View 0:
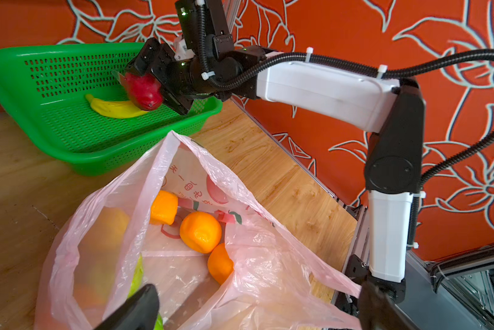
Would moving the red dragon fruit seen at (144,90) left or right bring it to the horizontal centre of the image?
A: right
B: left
A
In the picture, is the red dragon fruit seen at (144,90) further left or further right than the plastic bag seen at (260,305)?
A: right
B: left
B
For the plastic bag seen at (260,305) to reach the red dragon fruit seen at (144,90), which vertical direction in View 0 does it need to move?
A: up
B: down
A
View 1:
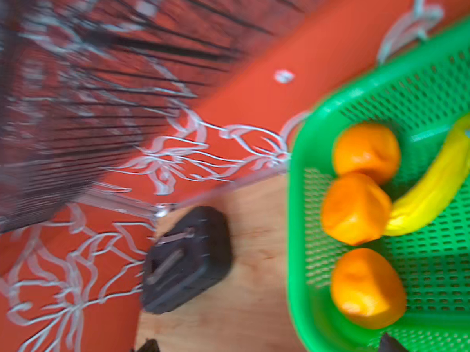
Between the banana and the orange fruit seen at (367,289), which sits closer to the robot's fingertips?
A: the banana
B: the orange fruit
B
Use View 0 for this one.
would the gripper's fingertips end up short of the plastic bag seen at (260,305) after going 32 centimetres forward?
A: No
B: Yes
A
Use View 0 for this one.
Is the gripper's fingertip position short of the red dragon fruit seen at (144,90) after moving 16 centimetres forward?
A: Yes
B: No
A
